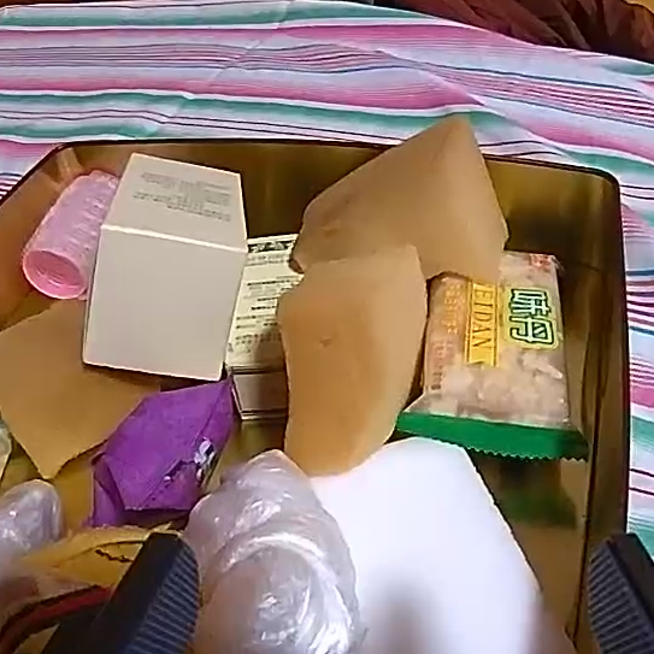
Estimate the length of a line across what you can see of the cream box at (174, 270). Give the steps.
Real size ≈ 5.2 cm
Opposite edges: (95, 256), (246, 283)
Size in the image = sqrt((246 - 95)^2 + (283 - 256)^2) = 153 px
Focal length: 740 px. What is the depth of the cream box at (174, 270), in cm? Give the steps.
Distance = focal length * real size / size in the image = 740 * 5.2 / 153 = 25.2 cm
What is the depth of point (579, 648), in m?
0.198
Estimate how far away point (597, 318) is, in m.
0.278
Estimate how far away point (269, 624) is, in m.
0.165
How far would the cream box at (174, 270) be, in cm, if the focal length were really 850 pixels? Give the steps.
Distance = focal length * real size / size in the image = 850 * 5.2 / 153 = 28.9 cm
